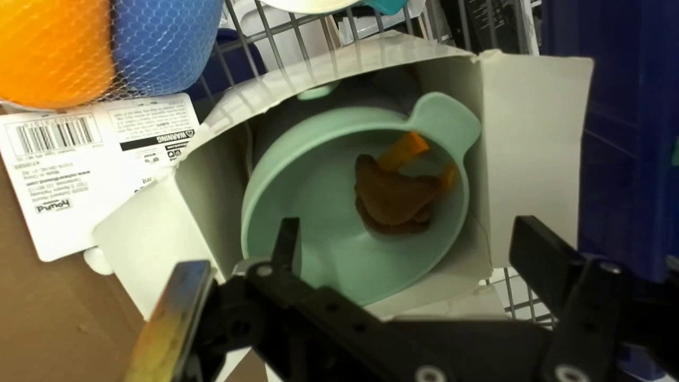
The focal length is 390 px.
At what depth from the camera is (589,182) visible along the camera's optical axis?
283 mm

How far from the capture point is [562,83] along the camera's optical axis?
0.530ft

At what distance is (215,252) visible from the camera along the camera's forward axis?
0.668 ft

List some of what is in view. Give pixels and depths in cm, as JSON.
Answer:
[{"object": "white card", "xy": [95, 159], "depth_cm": 21.4}, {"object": "green bowl", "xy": [318, 191], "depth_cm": 23.5}, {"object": "box", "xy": [211, 197], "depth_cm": 21.4}]

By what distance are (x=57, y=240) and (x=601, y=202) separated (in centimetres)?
33.7

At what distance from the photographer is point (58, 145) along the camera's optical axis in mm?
206

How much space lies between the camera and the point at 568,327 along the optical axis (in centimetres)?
8.4

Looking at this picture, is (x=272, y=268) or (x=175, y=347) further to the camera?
(x=272, y=268)

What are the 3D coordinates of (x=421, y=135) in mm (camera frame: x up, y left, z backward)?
(26, -38, -180)

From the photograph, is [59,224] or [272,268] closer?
[272,268]

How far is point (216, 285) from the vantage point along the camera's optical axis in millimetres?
110

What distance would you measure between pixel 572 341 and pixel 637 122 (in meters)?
0.20

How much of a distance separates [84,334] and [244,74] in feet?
0.66

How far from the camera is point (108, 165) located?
8.54 inches

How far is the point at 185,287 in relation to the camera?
104 mm

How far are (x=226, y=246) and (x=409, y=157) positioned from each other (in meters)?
0.11

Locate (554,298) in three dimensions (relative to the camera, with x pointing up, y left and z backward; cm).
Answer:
(-3.6, -7.3, -13.2)

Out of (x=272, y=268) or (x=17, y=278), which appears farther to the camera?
(x=17, y=278)
